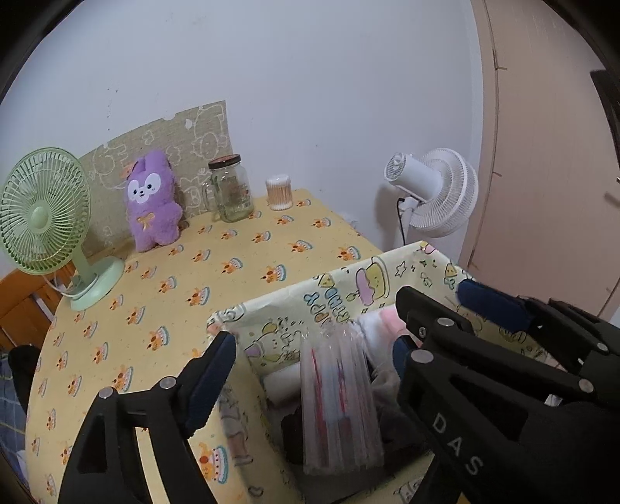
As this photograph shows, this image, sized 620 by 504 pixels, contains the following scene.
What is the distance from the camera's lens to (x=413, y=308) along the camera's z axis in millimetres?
110

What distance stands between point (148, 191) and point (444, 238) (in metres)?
1.170

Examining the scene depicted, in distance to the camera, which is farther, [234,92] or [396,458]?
[234,92]

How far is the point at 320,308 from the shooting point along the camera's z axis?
0.178m

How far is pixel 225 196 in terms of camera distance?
0.457 metres

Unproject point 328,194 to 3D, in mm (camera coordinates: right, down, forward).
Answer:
(47, -230, 686)

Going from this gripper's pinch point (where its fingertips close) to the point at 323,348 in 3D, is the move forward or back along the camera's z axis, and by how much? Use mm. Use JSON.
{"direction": "forward", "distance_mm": 31}

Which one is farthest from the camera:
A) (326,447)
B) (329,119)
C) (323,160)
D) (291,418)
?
(323,160)

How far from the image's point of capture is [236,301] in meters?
0.302

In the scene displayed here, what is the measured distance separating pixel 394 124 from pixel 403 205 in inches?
11.19

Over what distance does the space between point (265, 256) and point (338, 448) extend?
313 millimetres

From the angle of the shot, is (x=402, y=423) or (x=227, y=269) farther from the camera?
(x=227, y=269)

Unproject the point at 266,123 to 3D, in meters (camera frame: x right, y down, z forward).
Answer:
(-0.114, -0.366, 0.505)

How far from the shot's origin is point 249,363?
0.176 meters

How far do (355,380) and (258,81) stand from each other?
0.622 m

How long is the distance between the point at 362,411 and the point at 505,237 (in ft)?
3.666

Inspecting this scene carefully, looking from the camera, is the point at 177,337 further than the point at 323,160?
No

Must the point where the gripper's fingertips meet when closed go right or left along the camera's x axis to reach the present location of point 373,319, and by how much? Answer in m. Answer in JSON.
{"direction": "right", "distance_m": 0.048}

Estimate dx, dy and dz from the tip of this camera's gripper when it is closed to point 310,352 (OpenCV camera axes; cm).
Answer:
(-0.2, 2.1, 2.8)

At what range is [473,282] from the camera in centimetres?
12.3

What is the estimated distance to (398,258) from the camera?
7.51 inches

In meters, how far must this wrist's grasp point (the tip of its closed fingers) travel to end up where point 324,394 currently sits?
0.040

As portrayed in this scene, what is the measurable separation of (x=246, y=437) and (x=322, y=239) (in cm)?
34.2

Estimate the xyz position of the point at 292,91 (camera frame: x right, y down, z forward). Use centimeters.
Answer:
(-5.1, -45.4, 47.6)

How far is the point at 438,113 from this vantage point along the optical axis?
25.69 inches

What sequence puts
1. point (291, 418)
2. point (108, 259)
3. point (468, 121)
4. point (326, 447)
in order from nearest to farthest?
point (326, 447) < point (291, 418) < point (108, 259) < point (468, 121)

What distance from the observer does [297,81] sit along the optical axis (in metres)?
0.463
